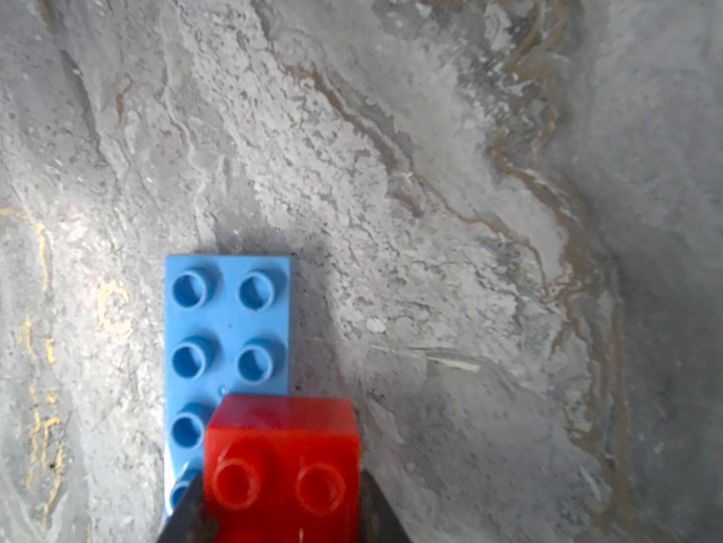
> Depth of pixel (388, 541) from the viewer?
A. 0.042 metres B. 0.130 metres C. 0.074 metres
C
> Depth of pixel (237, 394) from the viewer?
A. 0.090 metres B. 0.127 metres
A
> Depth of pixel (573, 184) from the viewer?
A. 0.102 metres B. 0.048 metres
A
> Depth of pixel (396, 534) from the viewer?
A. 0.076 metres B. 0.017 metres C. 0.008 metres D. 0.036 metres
A
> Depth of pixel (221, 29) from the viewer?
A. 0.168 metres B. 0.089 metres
B
